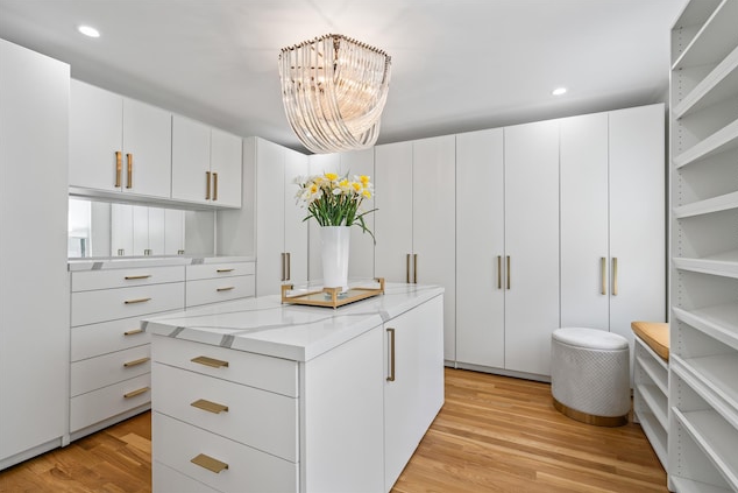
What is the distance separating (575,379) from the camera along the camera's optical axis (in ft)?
7.58

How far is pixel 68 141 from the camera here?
6.62ft

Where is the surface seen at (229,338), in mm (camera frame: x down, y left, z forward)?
(294, 445, 1096)

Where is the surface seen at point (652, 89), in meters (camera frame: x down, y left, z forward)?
(-1.24, -2.23, 2.68)

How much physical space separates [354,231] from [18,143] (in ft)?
8.68

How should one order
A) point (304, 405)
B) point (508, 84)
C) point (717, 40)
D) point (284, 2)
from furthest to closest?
point (508, 84), point (284, 2), point (717, 40), point (304, 405)

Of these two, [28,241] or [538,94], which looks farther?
[538,94]

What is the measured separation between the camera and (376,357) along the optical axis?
144 cm

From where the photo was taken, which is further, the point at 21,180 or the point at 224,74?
the point at 224,74

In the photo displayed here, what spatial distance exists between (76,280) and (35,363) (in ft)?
1.55

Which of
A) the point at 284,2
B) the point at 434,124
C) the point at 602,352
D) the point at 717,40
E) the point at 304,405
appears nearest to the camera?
the point at 304,405

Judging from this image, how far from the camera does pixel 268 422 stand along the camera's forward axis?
1044 mm

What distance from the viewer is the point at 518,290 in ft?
10.0

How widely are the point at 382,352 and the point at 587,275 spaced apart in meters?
2.21

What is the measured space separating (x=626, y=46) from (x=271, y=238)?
321 centimetres

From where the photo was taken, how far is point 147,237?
2.95 meters

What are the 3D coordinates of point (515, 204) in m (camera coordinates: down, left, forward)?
(-0.38, -1.31, 3.07)

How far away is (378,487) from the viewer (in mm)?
1453

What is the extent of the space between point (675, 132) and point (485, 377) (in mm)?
2346

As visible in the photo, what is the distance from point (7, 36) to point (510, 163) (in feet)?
11.9

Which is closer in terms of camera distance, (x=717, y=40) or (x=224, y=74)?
(x=717, y=40)

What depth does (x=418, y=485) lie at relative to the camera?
5.45 feet

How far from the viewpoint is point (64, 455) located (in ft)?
6.38
